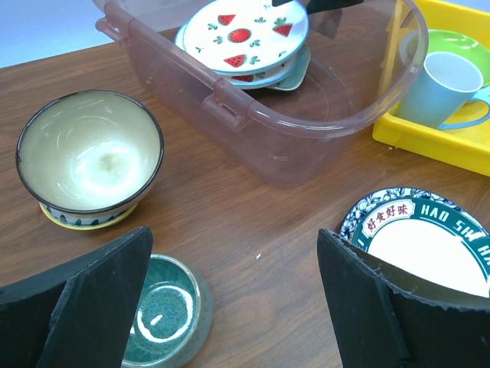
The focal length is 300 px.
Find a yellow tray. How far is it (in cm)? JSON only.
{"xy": [463, 149], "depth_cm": 41.1}
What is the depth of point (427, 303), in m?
0.06
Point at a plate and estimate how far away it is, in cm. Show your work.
Location: (237, 37)
Endpoints: (183, 37), (305, 37)
Size in pixels = 305 − 183 = 122 px
Physical size ≈ 19.7 cm
Depth = focal length × physical size ÷ size in pixels = 300 × 19.7 ÷ 122 = 48.4 cm
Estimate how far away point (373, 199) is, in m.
0.40
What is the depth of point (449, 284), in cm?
35.6
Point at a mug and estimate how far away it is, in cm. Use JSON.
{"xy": [449, 80], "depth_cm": 41.6}
